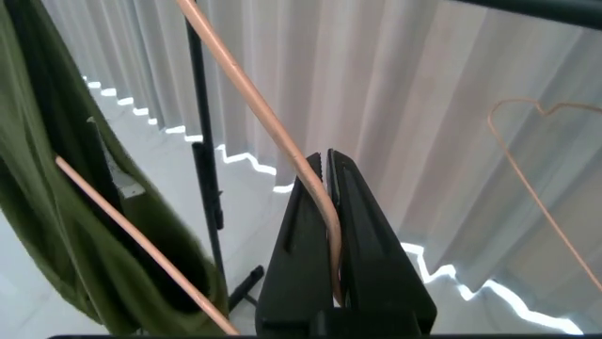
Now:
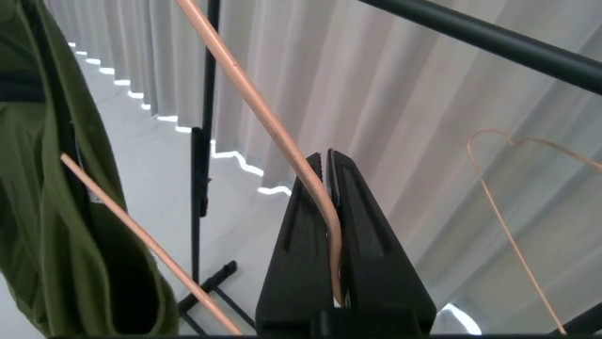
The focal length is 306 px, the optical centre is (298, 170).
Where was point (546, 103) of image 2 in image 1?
[570, 60]
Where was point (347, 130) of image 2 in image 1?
[356, 118]
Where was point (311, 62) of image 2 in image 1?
[309, 53]
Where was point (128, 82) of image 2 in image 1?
[131, 99]
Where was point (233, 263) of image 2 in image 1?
[260, 268]
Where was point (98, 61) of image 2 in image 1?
[98, 84]
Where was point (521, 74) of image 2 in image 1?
[539, 33]
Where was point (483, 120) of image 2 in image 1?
[500, 88]
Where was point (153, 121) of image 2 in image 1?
[162, 134]
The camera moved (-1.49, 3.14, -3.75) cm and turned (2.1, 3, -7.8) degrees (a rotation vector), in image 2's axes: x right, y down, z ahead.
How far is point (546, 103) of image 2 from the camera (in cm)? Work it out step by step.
Same point in image 1: (570, 60)
Lens distortion: too large to triangulate
Depth by eye ≈ 83.5 cm
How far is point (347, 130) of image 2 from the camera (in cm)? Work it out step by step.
Same point in image 1: (356, 118)
Lens distortion: small
Without the rotation = (356, 118) rotated by (-2.1, -3, 7.8) degrees = (345, 137)
Shift in y = 137 - 130 = 7 px, too small to triangulate
Depth by eye ≈ 127.6 cm
